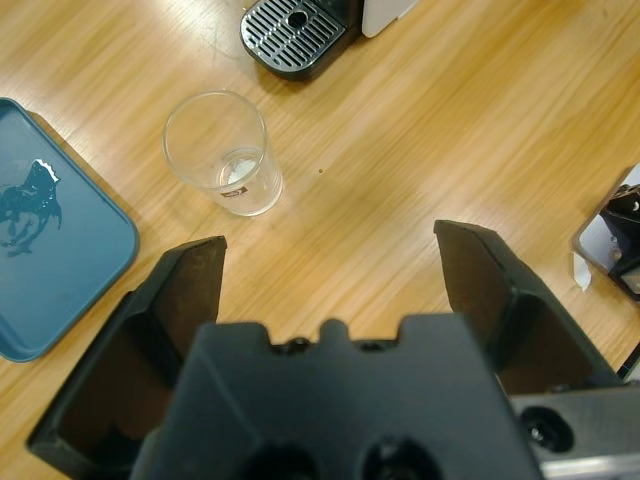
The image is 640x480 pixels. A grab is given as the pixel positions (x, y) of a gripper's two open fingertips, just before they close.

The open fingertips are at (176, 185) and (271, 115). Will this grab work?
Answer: Yes

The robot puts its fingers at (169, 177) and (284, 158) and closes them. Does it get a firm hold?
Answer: Yes

